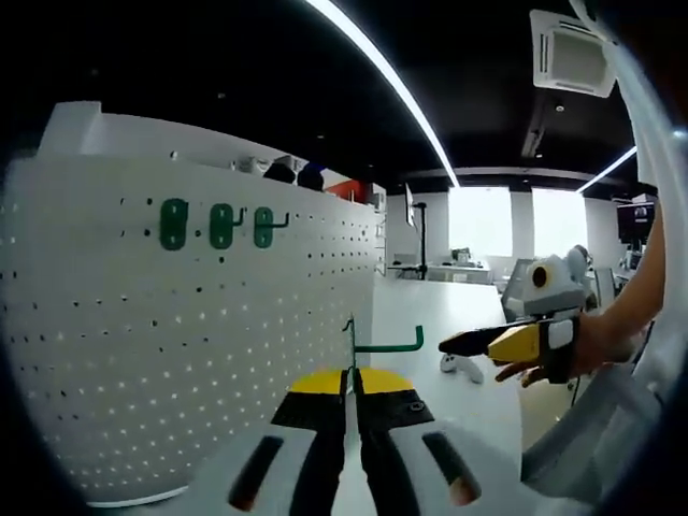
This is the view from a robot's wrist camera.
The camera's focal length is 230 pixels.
Depth reading at the white table located at (452, 312)? about 3.2 feet
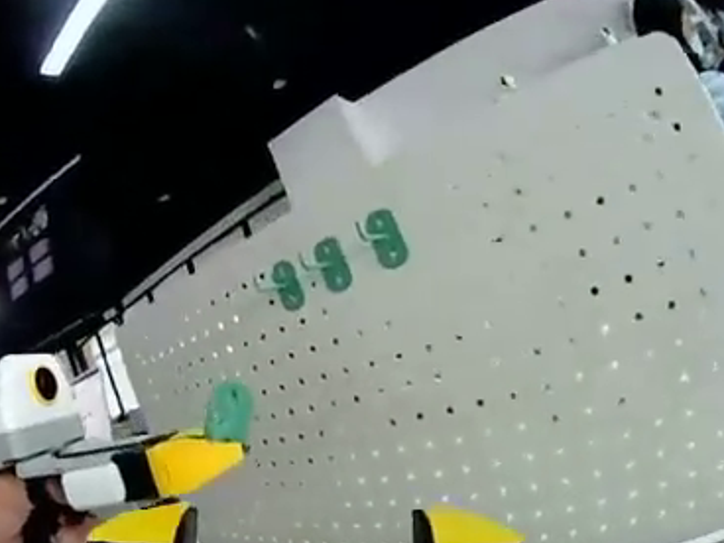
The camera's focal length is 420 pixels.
Depth reading at the green hook assembly located at (231, 410)? about 0.6 feet
